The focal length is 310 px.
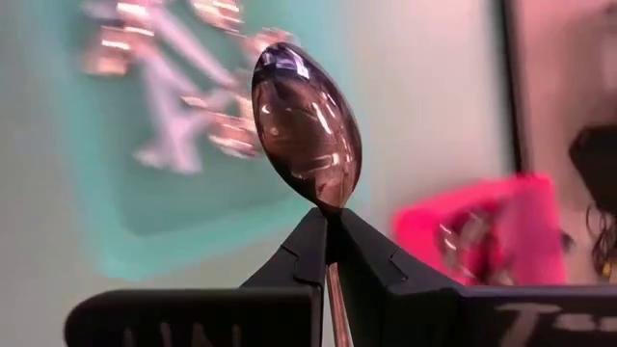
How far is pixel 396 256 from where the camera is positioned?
70mm

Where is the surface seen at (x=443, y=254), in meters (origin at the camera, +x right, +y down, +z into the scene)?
(0.158, 0.094, 0.359)

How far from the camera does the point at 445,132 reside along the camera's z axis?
367 millimetres

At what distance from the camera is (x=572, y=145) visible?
1999 mm

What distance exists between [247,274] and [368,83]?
0.713 ft

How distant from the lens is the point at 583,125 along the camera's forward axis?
205.0 centimetres

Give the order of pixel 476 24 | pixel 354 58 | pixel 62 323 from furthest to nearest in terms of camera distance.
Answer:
pixel 476 24
pixel 354 58
pixel 62 323

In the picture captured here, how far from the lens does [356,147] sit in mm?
103

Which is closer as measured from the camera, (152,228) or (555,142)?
(152,228)

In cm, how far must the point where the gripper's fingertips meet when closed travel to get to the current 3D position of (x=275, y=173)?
17.4

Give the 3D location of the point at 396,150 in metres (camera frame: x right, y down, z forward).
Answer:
(0.097, -0.023, 0.337)

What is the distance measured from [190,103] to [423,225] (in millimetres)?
241

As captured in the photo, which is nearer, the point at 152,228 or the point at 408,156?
the point at 152,228

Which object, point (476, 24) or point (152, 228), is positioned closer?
point (152, 228)

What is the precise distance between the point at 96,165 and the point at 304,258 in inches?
8.43

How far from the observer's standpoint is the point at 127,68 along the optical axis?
229 millimetres

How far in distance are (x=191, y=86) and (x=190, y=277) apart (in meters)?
0.150

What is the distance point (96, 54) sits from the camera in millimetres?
221

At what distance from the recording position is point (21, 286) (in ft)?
0.674

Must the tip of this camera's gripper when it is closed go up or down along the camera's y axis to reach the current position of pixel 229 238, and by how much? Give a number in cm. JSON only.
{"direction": "down", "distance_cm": 3.6}

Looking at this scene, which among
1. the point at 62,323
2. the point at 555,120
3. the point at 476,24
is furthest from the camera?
the point at 555,120

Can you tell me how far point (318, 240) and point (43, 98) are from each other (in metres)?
0.231

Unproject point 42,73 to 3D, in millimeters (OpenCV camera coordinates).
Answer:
(-177, -67, 210)

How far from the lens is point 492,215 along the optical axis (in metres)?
0.393

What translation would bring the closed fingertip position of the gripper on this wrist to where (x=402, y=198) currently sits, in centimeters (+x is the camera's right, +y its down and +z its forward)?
(9.4, 0.9, 23.1)

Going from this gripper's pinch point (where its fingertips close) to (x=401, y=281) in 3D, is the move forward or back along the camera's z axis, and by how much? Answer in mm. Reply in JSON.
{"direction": "back", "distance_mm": 49}

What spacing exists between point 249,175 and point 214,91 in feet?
0.244
